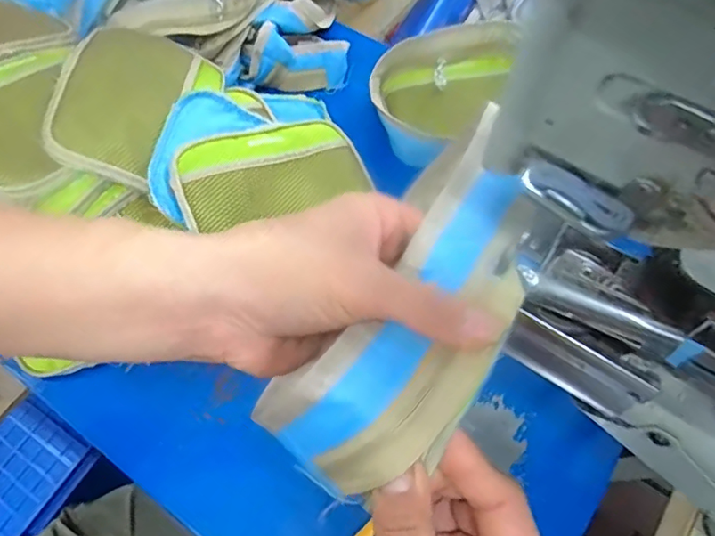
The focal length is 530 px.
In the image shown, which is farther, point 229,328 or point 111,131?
point 111,131

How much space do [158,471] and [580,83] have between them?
0.476 meters

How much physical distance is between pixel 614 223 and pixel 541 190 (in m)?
0.023

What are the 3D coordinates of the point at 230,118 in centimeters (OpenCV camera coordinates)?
(-12.2, -14.2, 50.1)

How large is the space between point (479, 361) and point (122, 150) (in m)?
0.378

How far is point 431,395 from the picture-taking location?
0.214m

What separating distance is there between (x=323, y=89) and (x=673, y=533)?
0.540m

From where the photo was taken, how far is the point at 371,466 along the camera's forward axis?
0.701ft

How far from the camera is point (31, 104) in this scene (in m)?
0.465

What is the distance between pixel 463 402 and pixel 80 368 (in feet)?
1.304

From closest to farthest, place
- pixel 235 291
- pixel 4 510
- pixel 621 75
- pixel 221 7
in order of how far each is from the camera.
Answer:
pixel 621 75 < pixel 235 291 < pixel 221 7 < pixel 4 510

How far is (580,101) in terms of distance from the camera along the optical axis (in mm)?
142

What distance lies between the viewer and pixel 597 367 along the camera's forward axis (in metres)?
0.243

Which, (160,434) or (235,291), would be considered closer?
(235,291)

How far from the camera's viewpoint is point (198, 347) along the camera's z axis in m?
0.219

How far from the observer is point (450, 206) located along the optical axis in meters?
0.247

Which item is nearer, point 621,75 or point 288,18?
point 621,75

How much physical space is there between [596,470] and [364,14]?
608mm

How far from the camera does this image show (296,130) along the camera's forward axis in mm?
522

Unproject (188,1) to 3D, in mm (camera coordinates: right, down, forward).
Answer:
(-188, -296, 579)

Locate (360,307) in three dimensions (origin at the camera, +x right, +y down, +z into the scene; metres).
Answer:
(0.001, 0.015, 0.207)

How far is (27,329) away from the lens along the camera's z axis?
22.1 cm

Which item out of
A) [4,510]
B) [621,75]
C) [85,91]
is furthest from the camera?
[4,510]
